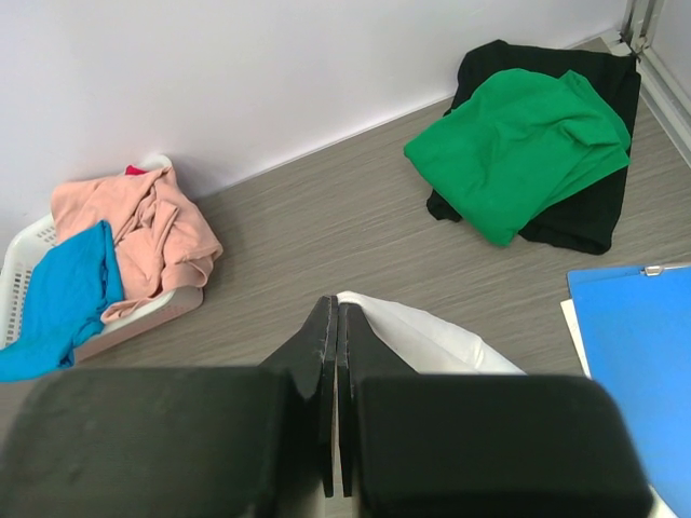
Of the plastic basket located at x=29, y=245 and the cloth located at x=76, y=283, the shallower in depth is the cloth.
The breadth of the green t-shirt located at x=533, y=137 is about 21 cm.
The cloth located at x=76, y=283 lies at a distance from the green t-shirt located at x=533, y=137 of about 63 cm.
